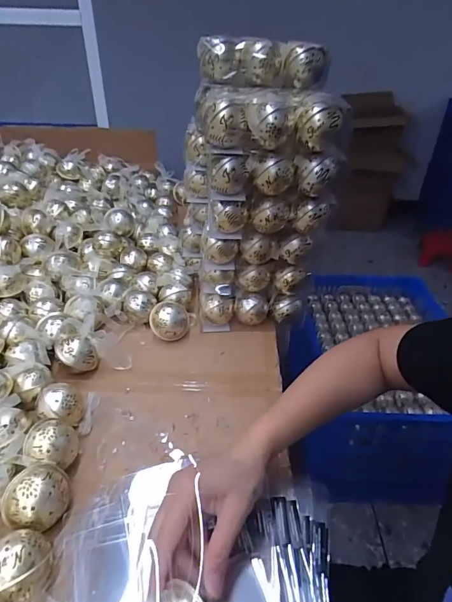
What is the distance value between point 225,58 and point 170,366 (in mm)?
428

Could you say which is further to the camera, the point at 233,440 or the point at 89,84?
the point at 89,84

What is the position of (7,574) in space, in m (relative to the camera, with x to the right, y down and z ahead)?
(-0.175, 0.219, 0.318)

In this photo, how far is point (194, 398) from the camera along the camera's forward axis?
0.53 meters

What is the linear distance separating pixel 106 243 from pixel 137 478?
1.448 ft

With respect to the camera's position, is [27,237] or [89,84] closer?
[27,237]

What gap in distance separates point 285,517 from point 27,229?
63.5 cm

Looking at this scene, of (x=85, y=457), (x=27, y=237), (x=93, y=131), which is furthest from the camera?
(x=93, y=131)

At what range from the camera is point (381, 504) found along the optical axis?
1.18 meters

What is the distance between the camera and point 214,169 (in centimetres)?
49.2

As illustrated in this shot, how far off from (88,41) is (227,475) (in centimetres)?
110.3

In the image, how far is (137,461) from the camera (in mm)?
453

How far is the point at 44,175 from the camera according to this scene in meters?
0.91

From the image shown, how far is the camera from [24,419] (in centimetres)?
45.1

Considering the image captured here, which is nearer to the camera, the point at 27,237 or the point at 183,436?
the point at 183,436

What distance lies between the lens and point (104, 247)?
2.368 feet

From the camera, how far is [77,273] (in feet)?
2.19

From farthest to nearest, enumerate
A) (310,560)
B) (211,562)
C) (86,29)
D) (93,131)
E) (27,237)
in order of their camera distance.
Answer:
(93,131) → (86,29) → (27,237) → (310,560) → (211,562)

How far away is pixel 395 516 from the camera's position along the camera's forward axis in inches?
45.66

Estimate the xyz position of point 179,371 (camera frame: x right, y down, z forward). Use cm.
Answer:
(-6.7, 10.1, 56.9)

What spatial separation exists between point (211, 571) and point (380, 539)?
3.347 feet

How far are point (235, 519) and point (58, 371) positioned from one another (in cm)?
31.0

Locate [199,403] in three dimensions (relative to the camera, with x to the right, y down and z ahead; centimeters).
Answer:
(-3.5, 13.6, 52.6)
